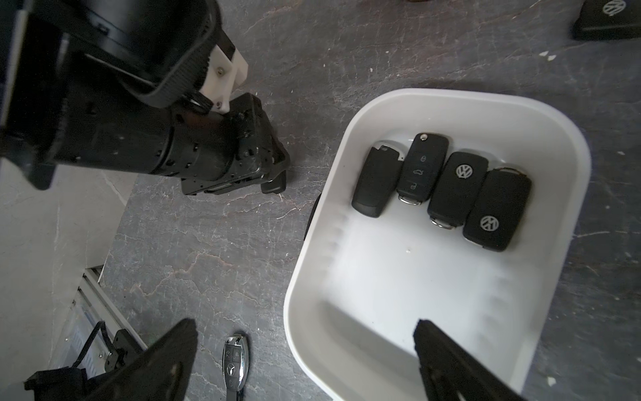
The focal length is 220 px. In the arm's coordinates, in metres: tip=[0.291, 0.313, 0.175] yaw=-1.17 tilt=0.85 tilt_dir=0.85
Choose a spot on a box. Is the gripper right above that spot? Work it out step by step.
Box: pixel (399, 278)
Going straight down, the gripper lands at: (377, 294)
Offset right in the picture ≈ 0.023 m
Offset up in the picture ≈ 0.016 m
Picture right, in the arm's axes = (cos(yaw), sin(yaw)) = (cos(-1.17), sin(-1.17)) = (0.390, -0.921)
Picture up, in the arm's axes = (-sin(yaw), cos(yaw)) = (0.921, 0.390)
Move = offset right * picture right + offset up * picture up = 0.023 * (0.390, -0.921) + 0.016 * (0.921, 0.390) = (0.024, -0.015) m
Target = tip + move = (0.291, 0.313) + (0.024, -0.015) = (0.315, 0.298) m
Length of the move = sqrt(0.024^2 + (-0.015)^2) = 0.028 m
Lined up (within 0.02 m)? 0.028 >= 0.02, so no
